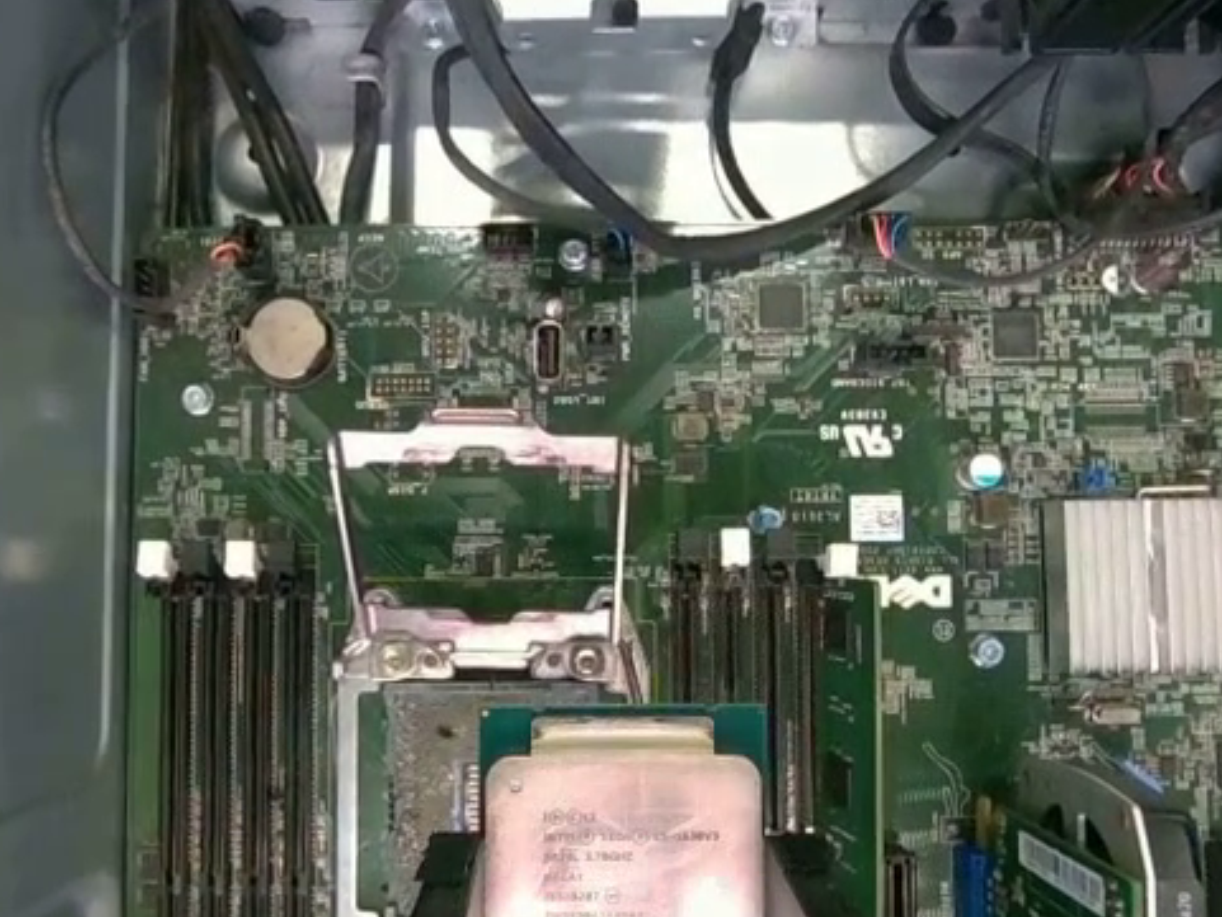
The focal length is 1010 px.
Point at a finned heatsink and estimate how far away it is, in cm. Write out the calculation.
Location: (1149, 598)
Opposite edges: (1146, 498), (1152, 673)
Apparent size = sqrt((1152 - 1146)**2 + (673 - 498)**2) = 175 px
True size ~ 4.1 cm
Distance from the camera = focal length * true size / apparent size = 1010 * 4.1 / 175 = 23.7 cm
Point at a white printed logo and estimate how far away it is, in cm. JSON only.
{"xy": [908, 590], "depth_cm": 24.6}
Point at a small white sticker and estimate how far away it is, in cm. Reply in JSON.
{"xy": [872, 514], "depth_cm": 24.8}
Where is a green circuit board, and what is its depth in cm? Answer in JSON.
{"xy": [806, 400], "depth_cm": 25.0}
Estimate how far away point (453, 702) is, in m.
0.242
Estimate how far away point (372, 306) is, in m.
0.253
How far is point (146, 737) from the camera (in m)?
0.245
